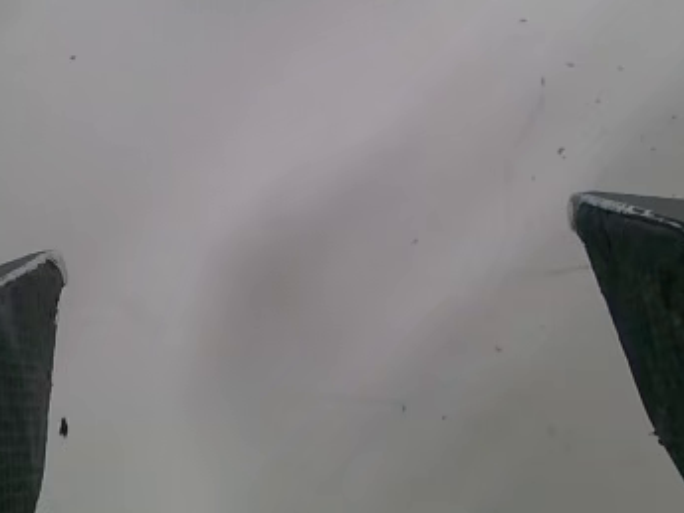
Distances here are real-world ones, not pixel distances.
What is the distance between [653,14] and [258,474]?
0.356 feet

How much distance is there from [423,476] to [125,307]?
6.7 centimetres

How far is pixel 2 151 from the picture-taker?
0.598 feet

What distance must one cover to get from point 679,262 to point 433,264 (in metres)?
0.061

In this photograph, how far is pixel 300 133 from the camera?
0.157m

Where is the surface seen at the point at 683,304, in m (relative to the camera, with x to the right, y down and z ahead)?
(0.034, 0.005, 0.082)

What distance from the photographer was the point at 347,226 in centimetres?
14.7

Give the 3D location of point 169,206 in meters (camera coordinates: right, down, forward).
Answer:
(-0.036, -0.010, 0.160)

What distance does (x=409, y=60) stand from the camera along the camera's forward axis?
0.156 m

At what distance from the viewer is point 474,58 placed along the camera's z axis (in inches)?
5.97

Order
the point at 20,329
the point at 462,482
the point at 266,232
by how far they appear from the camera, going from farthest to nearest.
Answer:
1. the point at 266,232
2. the point at 462,482
3. the point at 20,329

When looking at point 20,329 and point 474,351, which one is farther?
point 474,351

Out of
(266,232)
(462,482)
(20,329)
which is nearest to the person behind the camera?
(20,329)

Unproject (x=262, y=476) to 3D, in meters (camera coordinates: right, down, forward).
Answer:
(-0.014, 0.038, 0.136)

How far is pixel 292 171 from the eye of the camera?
6.10 inches

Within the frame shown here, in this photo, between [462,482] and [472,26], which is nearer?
[462,482]

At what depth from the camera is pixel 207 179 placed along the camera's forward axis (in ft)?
0.526

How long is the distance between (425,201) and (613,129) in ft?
0.114

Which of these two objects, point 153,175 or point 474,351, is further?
point 153,175

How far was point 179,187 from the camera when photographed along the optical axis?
16.1 cm

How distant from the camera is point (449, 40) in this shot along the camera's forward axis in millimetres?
154

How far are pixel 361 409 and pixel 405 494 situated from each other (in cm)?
1.5
